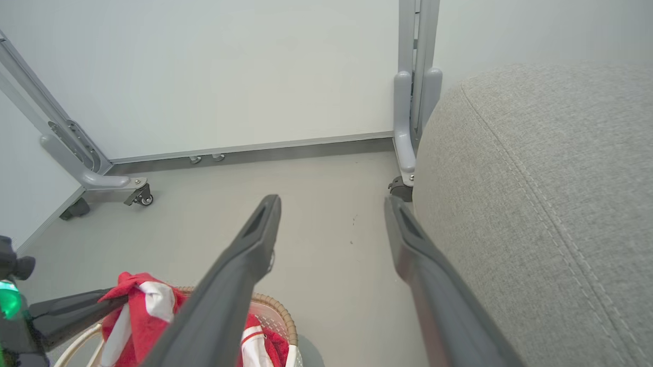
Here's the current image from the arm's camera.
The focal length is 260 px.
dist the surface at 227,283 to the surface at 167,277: 63.4 centimeters
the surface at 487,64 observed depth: 58.0 centimeters
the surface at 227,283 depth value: 7.0 centimeters
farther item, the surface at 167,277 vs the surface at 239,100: The surface at 239,100
